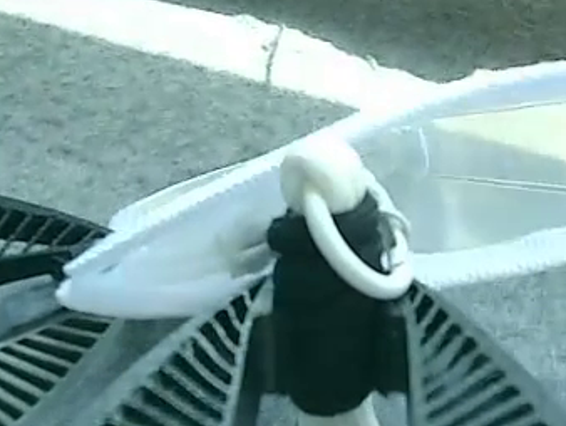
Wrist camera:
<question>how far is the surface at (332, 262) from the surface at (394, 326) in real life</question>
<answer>~0.014 meters</answer>
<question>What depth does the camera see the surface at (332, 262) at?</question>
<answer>~0.108 meters</answer>
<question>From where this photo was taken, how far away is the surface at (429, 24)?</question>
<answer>~0.425 meters</answer>
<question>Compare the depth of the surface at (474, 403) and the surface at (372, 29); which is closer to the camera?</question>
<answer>the surface at (474, 403)</answer>
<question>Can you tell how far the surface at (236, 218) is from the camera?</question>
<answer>~0.130 meters</answer>
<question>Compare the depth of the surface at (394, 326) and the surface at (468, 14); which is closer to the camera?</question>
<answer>the surface at (394, 326)</answer>
